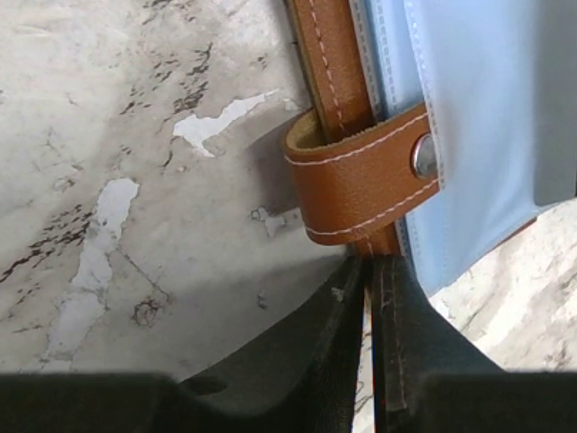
Prompt: Estimate the camera's range to the surface at (203, 312).
Response: 0.14 m

Prompt: Estimate the real-world distance between the surface at (200, 125) and the surface at (122, 202).
Response: 0.02 m

Prompt: What's the depth to the surface at (200, 125)?
Response: 0.12 m

Prompt: Report the depth value at the surface at (329, 32).
Response: 0.11 m

Prompt: How far would I have to move to get from the surface at (329, 32) to the surface at (129, 200) in a straight line?
Response: 0.05 m

Prompt: What distance is the surface at (129, 200) from the camera at?
Response: 0.12 m

Prompt: What's the range from the camera to the surface at (122, 202)?
Response: 0.12 m

Prompt: How far does the camera sit from the surface at (132, 95)?
Response: 0.11 m

